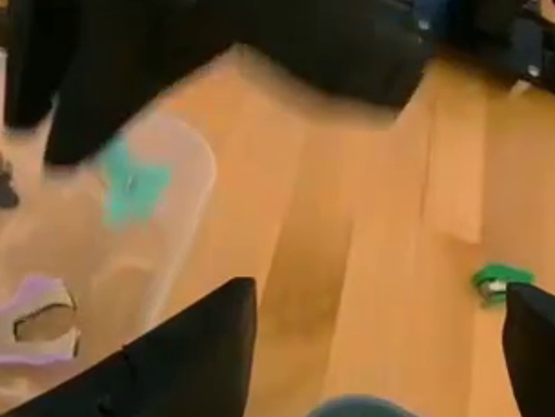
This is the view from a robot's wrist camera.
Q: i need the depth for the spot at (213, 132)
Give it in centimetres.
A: 40.0 centimetres
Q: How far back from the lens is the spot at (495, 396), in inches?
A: 14.1 inches
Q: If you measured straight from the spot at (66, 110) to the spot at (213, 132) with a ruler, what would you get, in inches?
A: 8.4 inches
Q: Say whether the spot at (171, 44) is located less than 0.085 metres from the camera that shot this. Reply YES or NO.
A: NO
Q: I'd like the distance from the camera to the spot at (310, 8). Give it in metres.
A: 0.122 metres
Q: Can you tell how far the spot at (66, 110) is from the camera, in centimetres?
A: 18.9 centimetres
